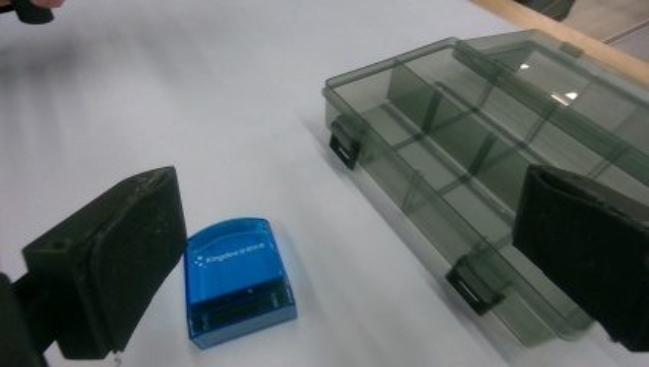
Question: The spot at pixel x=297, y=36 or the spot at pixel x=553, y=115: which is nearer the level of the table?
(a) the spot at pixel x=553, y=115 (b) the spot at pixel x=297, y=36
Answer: (b) the spot at pixel x=297, y=36

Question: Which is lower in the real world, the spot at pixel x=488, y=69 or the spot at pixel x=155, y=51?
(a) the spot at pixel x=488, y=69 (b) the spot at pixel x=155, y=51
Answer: (b) the spot at pixel x=155, y=51

